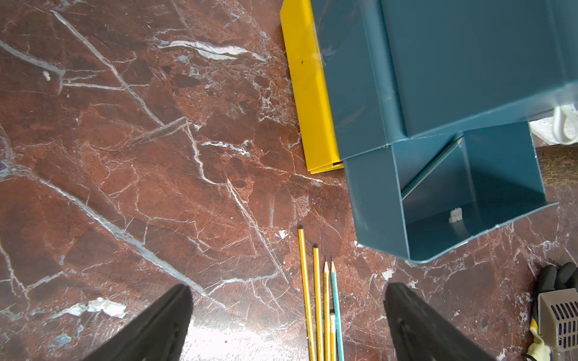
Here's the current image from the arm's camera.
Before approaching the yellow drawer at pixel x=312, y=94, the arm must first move 2.6 cm right and 6.7 cm up.
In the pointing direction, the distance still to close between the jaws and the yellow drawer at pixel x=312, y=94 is 17.0 cm.
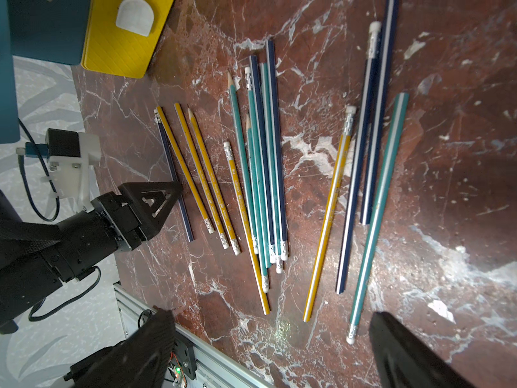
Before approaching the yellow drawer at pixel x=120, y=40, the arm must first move 18.6 cm left and 12.6 cm up.
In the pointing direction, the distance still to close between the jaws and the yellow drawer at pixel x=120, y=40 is 24.9 cm.
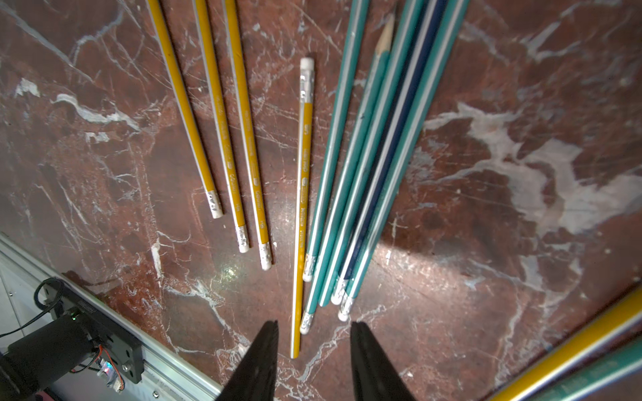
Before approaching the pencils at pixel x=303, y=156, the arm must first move 0.7 cm left and 5.3 cm up.
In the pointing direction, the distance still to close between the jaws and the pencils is 6.1 cm.
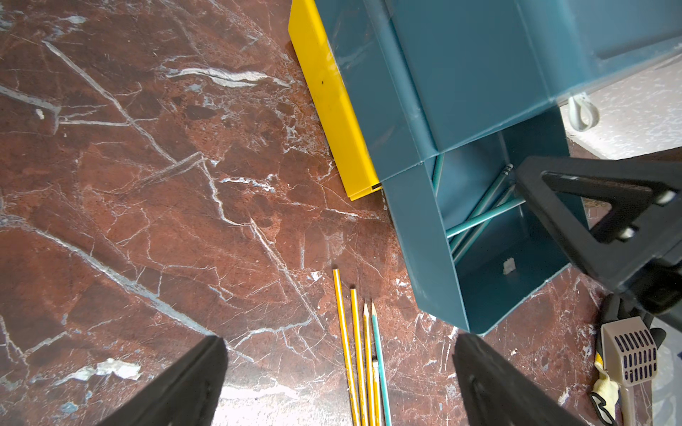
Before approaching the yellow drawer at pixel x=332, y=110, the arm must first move 0.6 cm left and 6.5 cm up.
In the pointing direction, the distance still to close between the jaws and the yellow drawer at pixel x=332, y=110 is 19.1 cm.
